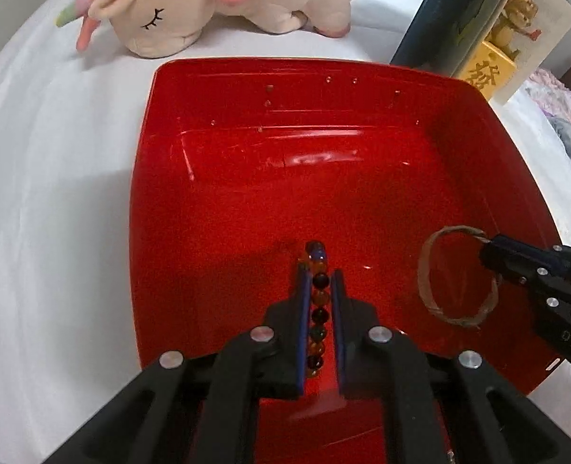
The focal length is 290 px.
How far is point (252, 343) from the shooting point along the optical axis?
0.256 ft

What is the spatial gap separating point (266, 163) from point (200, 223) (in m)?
0.06

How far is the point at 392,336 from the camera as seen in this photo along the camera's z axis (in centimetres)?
7.6

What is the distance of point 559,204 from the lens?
25.0 centimetres

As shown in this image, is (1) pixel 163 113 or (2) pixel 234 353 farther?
(1) pixel 163 113

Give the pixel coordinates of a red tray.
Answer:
(167, 182)

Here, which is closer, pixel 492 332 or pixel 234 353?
pixel 234 353

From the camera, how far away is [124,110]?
20.4 centimetres

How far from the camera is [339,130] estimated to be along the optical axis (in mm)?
226

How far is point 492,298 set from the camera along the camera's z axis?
186 millimetres

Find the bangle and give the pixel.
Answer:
(425,282)

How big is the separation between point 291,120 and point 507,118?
33.2 cm

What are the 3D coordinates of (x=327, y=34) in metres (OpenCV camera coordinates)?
(0.045, -0.234, 0.286)

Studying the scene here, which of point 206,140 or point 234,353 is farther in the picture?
point 206,140

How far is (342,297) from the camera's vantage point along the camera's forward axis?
9.8 cm

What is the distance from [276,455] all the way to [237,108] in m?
0.22

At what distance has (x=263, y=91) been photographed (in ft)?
0.59

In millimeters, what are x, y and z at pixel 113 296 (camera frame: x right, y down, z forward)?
(-105, 41, 152)
